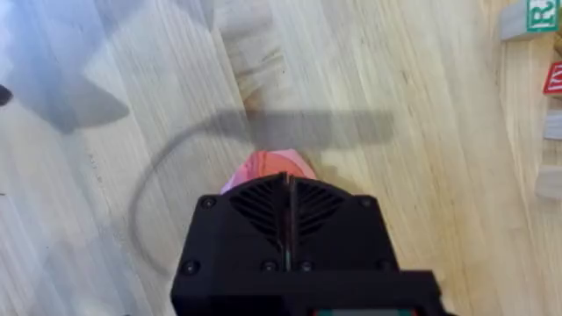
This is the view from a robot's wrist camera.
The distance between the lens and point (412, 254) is 12.1 inches.
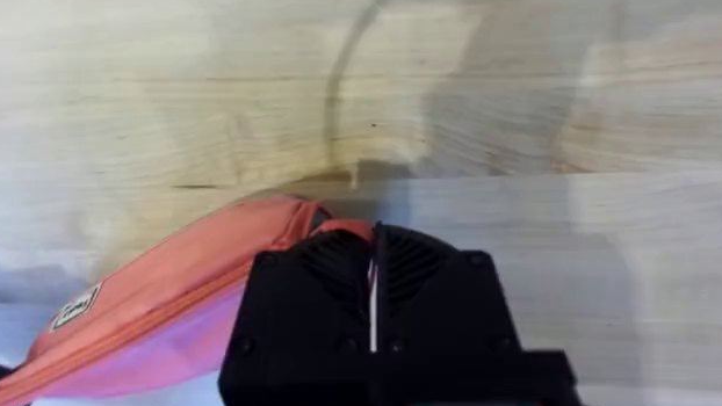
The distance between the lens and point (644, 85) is 8.4 inches.
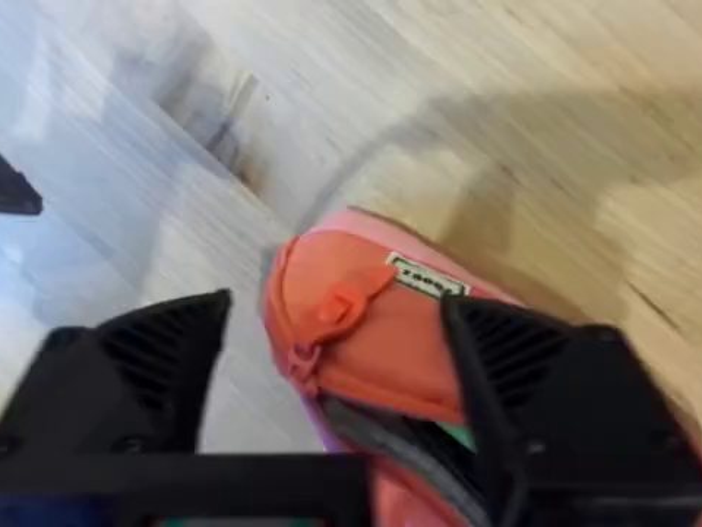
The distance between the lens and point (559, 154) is 9.7 inches.
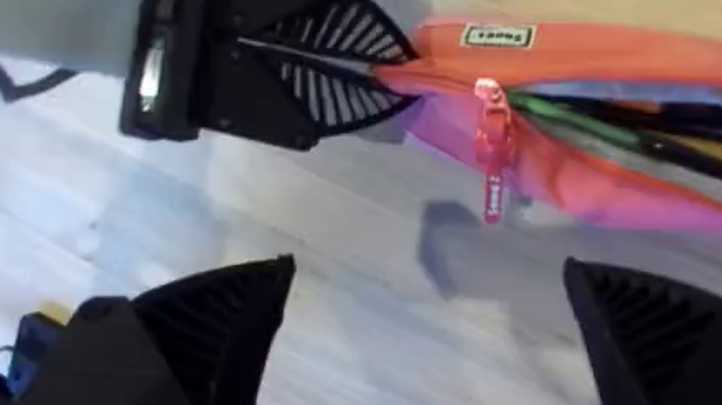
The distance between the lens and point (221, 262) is 17.2 inches.
